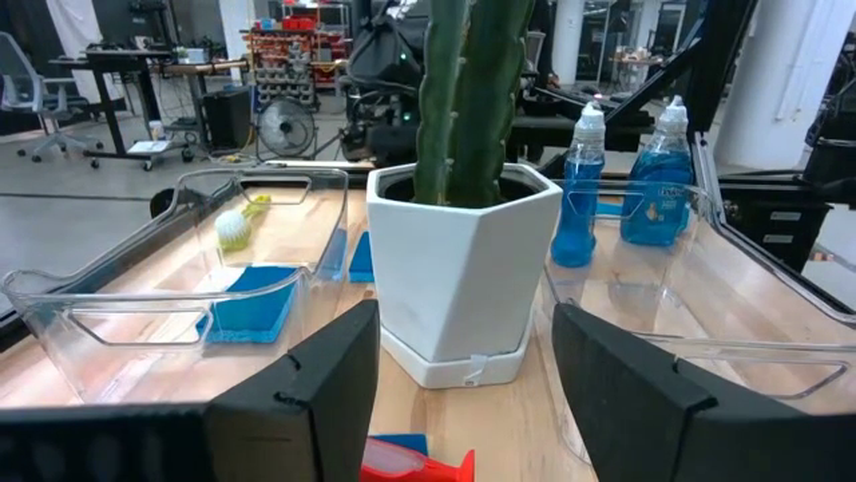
[request] In the camera's view, shifting the gripper which way, right or left, would narrow the sideways gap to the blue sponge at column 250, row 316?
(1) left
(2) right
[reply] 1
[request] If an outpainting tool extended the scene outward past the blue sponge at column 250, row 316, away from the cactus at column 476, row 27, which border would grow, right or left?
(1) right
(2) left
[reply] 2
[request] For which would a laser rangefinder at the camera measure a longer light flight time: the cactus at column 476, row 27 or the blue sponge at column 250, row 316?
(1) the blue sponge
(2) the cactus
[reply] 1
[request] Raising the minimum range of a depth filter until one of the cactus at column 476, row 27 or the blue sponge at column 250, row 316 is dropped, which goes first?
(1) the blue sponge
(2) the cactus
[reply] 2
